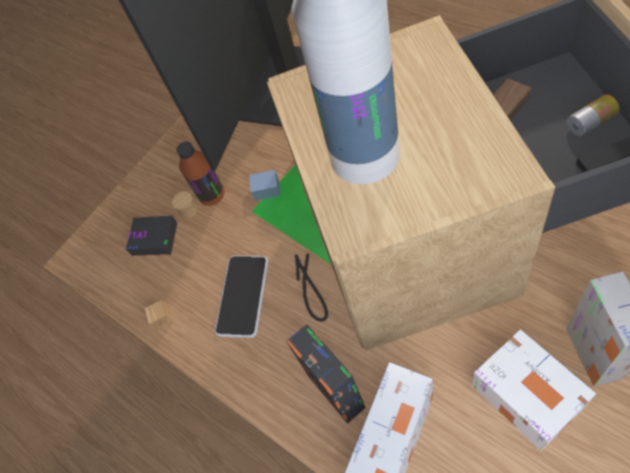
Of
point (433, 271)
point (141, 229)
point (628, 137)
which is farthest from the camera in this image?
point (141, 229)

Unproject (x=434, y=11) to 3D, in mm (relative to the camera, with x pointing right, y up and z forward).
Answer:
(440, 830, 2183)

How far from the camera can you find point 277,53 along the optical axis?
3.701 feet

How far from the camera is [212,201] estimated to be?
1112mm

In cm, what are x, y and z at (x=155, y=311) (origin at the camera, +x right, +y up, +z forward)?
(-27.4, -12.8, 99.1)

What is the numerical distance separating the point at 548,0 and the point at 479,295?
1.647m

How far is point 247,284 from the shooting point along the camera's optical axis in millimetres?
1012

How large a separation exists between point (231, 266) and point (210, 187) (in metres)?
0.157

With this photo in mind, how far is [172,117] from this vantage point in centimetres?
216.0

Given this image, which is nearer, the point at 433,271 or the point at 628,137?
the point at 433,271

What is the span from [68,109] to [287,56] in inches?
58.16

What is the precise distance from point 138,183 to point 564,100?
0.799 metres

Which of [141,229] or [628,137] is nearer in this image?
[628,137]

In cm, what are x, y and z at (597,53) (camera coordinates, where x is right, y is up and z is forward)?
(41.2, 26.8, 87.3)

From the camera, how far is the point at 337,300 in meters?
0.976

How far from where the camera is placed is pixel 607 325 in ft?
2.403

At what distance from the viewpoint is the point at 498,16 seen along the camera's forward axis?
6.924 feet

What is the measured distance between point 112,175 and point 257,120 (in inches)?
41.78

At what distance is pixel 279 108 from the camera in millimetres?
809

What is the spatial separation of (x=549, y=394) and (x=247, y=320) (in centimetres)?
46.9

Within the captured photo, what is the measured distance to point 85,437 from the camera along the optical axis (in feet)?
5.230

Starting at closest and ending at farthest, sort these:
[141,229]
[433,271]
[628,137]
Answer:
[433,271] → [628,137] → [141,229]
